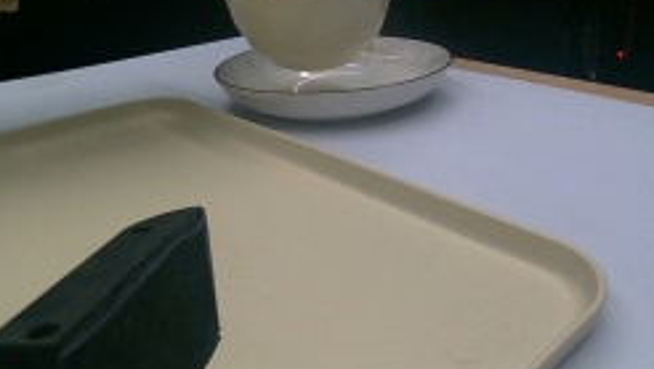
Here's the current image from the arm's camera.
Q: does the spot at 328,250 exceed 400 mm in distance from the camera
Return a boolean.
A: False
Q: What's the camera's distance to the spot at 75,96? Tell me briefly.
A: 517 mm from the camera.
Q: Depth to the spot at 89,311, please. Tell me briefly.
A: 67 mm from the camera.
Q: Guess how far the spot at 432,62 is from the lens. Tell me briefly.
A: Its depth is about 447 mm.
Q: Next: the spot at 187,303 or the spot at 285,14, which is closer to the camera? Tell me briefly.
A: The spot at 187,303 is the nearer one.
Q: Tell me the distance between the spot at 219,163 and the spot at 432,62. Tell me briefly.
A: 192 mm
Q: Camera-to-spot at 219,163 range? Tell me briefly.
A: The depth is 352 mm.
